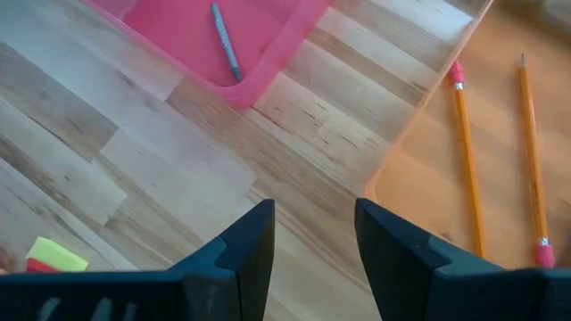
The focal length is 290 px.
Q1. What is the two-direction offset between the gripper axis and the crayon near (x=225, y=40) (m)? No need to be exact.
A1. 0.08 meters to the left, 0.07 meters up.

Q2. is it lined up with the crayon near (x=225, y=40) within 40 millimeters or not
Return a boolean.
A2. false

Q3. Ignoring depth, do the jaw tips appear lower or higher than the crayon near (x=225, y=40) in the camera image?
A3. Lower.

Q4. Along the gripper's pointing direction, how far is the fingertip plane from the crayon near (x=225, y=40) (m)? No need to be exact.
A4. 0.21 meters.

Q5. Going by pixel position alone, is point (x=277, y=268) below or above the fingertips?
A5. Below.

